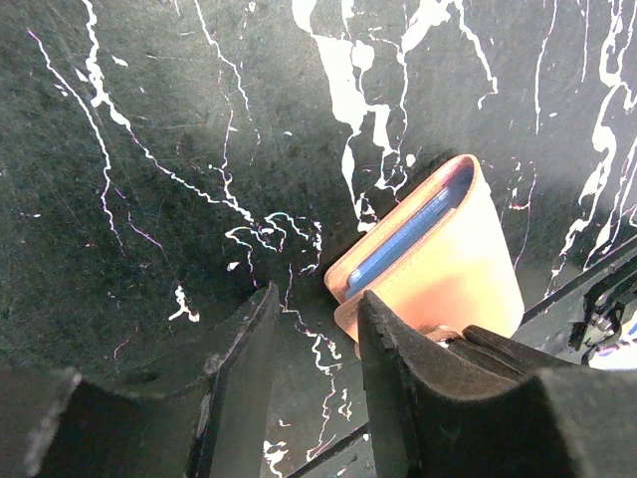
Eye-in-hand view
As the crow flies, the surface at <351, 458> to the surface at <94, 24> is 245 millimetres.
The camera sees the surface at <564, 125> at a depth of 193 millimetres.
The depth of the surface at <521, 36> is 153 millimetres.
